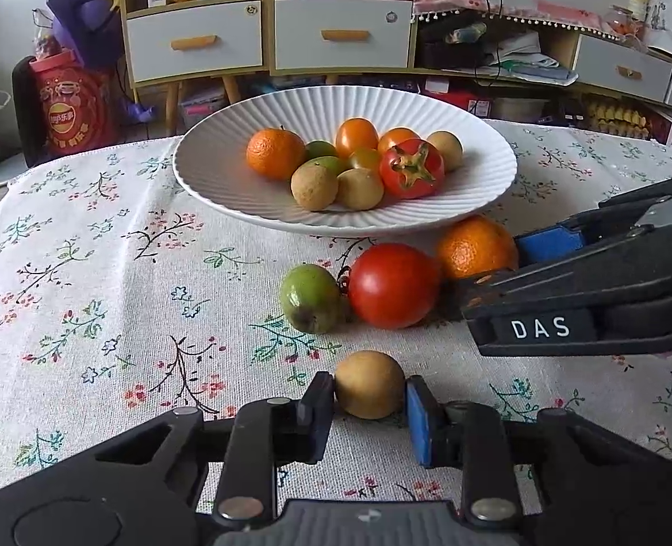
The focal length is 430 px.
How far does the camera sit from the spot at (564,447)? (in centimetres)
7.3 cm.
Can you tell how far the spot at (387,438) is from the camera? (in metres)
0.149 m.
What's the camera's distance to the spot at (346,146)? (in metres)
0.275 m.
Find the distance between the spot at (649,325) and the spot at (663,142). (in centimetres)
174.7 cm.
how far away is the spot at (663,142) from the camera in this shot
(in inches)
49.2 in.
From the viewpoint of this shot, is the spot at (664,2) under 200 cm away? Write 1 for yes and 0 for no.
1
